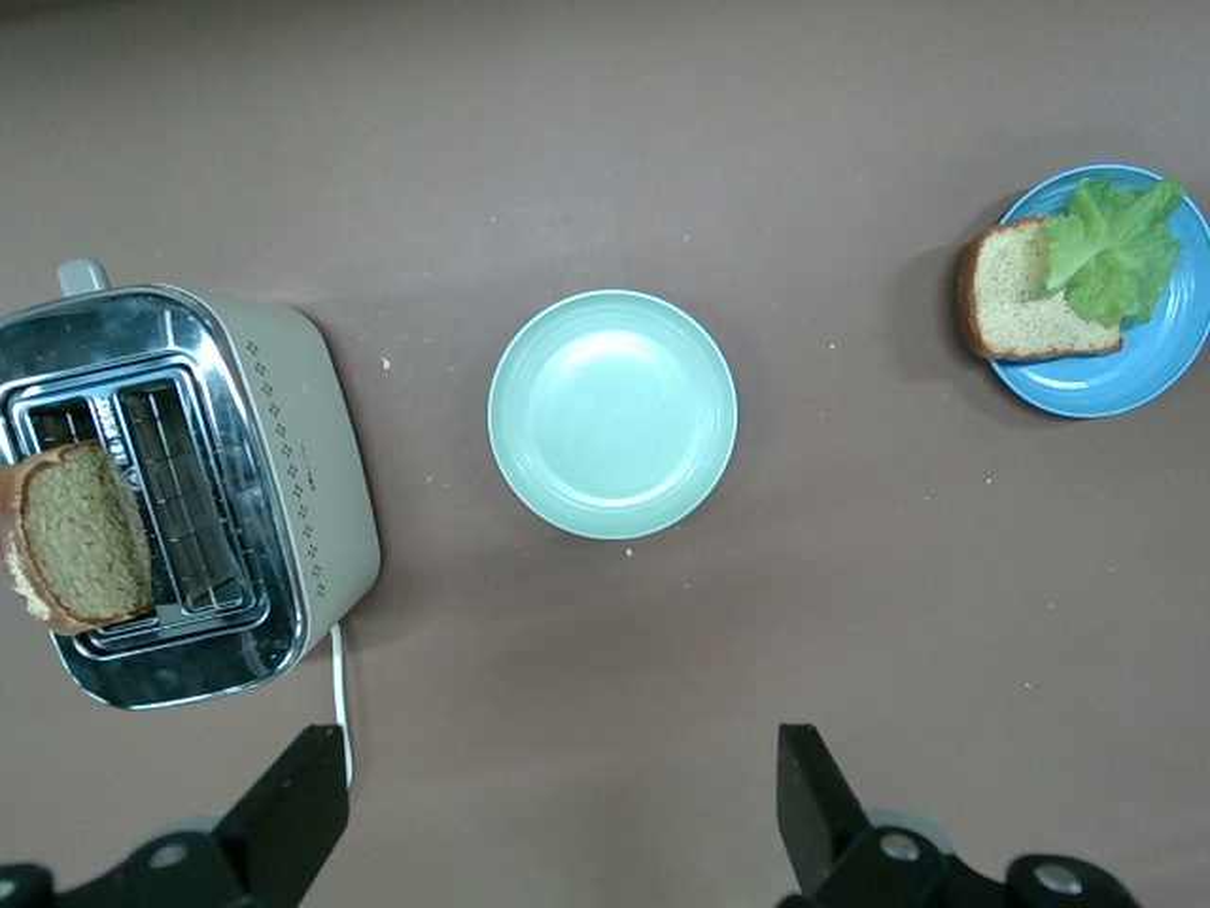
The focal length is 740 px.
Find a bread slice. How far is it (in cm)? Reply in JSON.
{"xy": [1010, 320], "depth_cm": 56.5}
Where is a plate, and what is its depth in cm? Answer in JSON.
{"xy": [611, 405], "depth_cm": 59.9}
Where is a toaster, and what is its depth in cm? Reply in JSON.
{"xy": [208, 396], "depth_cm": 41.8}
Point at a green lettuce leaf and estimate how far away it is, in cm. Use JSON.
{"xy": [1116, 250], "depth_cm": 56.0}
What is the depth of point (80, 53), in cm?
55.8
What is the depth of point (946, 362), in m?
0.610
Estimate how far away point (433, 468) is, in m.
0.610
